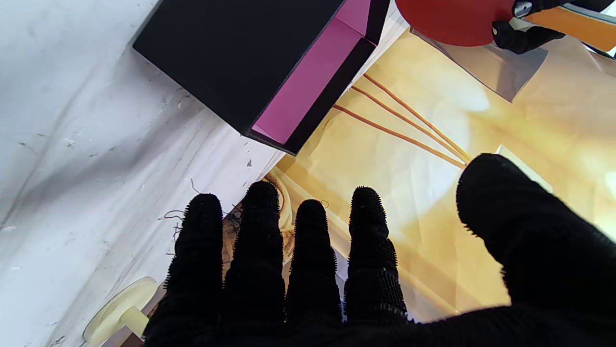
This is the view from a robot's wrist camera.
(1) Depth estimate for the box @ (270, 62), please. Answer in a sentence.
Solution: Its depth is about 0.116 m.
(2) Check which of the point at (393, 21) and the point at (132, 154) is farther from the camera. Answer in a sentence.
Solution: The point at (393, 21), it's more distant.
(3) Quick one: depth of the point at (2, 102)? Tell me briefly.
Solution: About 0.100 m.
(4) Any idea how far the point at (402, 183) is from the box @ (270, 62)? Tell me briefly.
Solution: Straight line: 0.562 m.
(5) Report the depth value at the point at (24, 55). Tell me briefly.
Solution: 0.097 m or so.
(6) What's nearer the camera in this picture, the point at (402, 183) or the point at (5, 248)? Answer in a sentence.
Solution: That would be the point at (5, 248).
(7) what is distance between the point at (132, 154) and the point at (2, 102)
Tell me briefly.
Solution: Close to 0.080 m.
